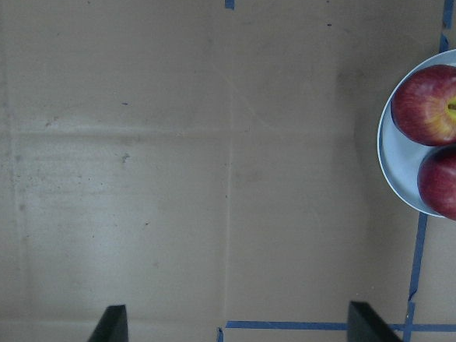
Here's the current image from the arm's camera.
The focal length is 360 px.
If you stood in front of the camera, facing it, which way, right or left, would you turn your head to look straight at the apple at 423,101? Left.
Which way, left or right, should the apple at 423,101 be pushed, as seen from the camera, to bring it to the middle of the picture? Left.
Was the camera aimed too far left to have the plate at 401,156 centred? Yes.
